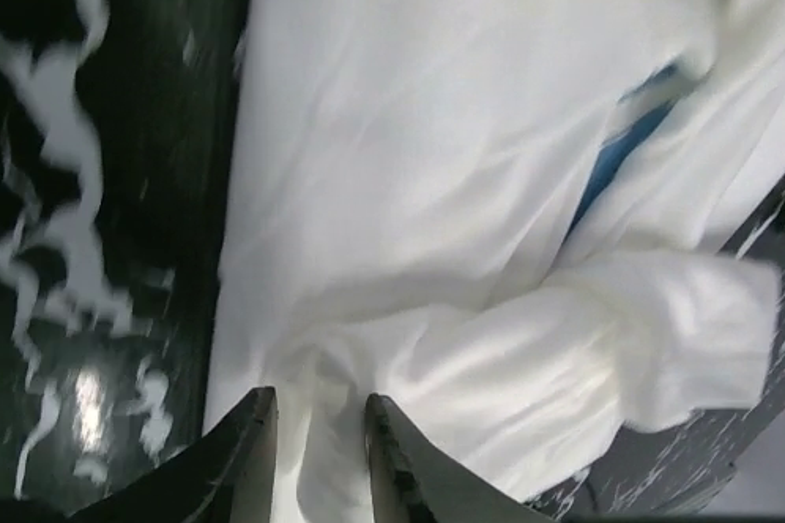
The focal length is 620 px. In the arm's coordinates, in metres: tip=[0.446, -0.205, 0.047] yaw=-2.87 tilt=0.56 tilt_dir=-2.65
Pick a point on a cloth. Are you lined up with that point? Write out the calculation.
Cloth: at (439, 89)
Where the gripper would land: (280, 349)
Offset right in the image ≈ 0.042 m
Offset up in the image ≈ 0.062 m
Image right, in the arm's axes = (cos(yaw), sin(yaw)) = (cos(-2.87), sin(-2.87)) = (-0.963, -0.268)
Image up, in the arm's axes = (-sin(yaw), cos(yaw)) = (0.268, -0.963)
Move = offset right * image right + offset up * image up = 0.042 * (-0.963, -0.268) + 0.062 * (0.268, -0.963) = (-0.024, -0.071) m
New position = tip + move = (0.446, -0.205) + (-0.024, -0.071) = (0.422, -0.276) m
Length of the move = sqrt((-0.024)^2 + (-0.071)^2) = 0.075 m
Lined up (within 0.02 m)? 0.075 >= 0.02, so no
